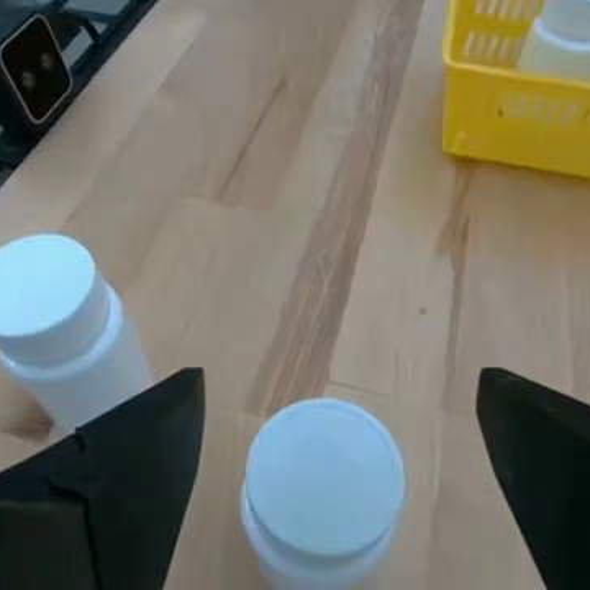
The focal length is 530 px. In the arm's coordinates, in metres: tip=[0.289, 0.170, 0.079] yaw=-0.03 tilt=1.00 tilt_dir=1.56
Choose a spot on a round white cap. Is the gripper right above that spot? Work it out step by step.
Round white cap: at (323, 467)
Where the gripper would land: (335, 426)
Gap right in the image ≈ -0.003 m
Gap up in the image ≈ -0.010 m
Image right, in the arm's axes = (cos(yaw), sin(yaw)) = (cos(-0.03), sin(-0.03)) = (1.000, -0.030)
Image up, in the arm's axes = (-sin(yaw), cos(yaw)) = (0.030, 1.000)
Move = gap right × image right + gap up × image up = -0.003 × (1.000, -0.030) + (-0.010) × (0.030, 1.000) = (-0.003, -0.010) m
New position = tip + move = (0.289, 0.170) + (-0.003, -0.010) = (0.286, 0.160) m
Length of the move = √((-0.003)² + (-0.010)²) = 0.010 m
Lined up (within 0.02 m)? 0.010 < 0.02, so yes
